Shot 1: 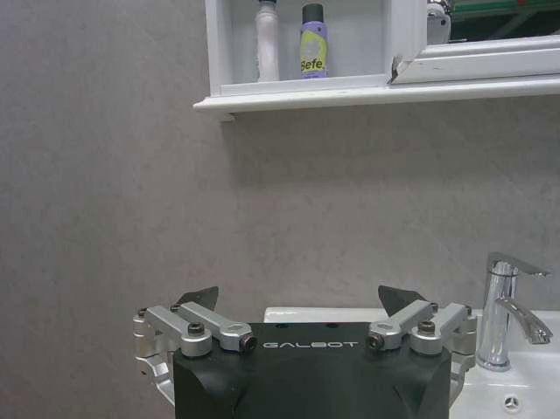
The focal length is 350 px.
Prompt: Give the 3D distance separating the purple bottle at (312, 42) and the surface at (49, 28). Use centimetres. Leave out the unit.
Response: 53

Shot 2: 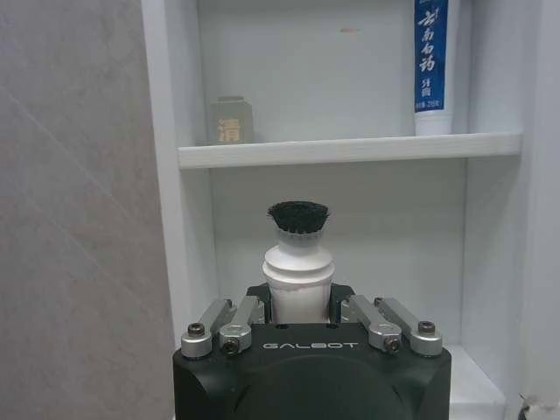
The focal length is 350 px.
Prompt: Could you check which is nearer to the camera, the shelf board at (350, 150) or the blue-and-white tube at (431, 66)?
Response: shelf board

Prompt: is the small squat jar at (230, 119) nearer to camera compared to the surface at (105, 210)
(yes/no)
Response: Yes

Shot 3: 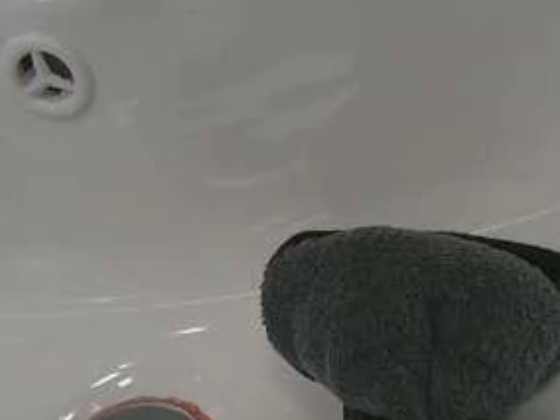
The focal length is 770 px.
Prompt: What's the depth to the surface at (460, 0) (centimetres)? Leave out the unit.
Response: 22

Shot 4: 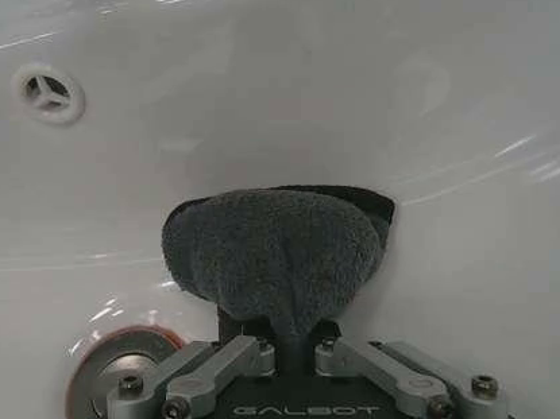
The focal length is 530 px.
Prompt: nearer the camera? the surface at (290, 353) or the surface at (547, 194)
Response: surface at (290, 353)

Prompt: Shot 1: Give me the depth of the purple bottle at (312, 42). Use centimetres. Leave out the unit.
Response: 54

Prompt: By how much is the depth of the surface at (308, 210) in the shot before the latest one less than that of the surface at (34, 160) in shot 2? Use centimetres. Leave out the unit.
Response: 12

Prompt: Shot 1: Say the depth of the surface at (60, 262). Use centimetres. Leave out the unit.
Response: 74

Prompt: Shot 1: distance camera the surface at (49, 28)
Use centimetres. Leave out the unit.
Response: 67

